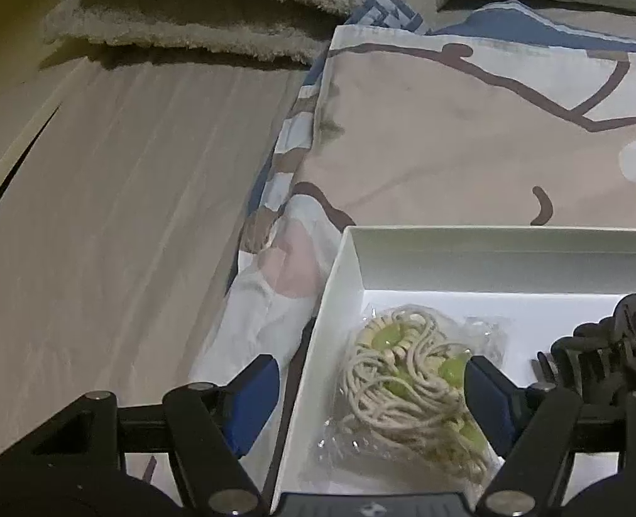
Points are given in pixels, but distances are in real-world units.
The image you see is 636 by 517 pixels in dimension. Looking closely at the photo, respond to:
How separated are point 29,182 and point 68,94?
14.7 cm

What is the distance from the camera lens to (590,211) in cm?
26.8

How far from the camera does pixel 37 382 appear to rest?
0.908 feet

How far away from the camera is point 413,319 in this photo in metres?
0.21

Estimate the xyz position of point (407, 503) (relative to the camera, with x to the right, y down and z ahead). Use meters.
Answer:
(0.012, 0.035, 0.060)

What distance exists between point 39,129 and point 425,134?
0.43 meters

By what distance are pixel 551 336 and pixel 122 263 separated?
0.952ft

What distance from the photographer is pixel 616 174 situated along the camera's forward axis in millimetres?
278

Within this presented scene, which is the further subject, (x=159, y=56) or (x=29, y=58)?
(x=29, y=58)

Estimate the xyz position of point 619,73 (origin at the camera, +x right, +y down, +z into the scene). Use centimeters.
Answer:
(25.9, -16.3, 32.4)

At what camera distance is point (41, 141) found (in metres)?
0.45

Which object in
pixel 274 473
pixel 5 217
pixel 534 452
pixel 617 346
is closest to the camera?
pixel 534 452

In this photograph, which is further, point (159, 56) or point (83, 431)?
point (159, 56)

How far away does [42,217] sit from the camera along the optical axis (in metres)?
0.38

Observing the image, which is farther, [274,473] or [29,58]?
[29,58]

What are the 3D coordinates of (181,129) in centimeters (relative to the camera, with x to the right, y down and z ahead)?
(-13.1, -12.1, 42.2)

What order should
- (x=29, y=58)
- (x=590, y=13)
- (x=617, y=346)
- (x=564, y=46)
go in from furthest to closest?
1. (x=29, y=58)
2. (x=590, y=13)
3. (x=564, y=46)
4. (x=617, y=346)

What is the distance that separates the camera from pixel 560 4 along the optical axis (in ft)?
1.54

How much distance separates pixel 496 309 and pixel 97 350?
25.1cm

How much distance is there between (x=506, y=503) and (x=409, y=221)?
234mm

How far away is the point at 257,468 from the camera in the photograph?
0.648 feet

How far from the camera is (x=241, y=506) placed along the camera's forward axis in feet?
0.20

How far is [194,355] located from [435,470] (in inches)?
6.29
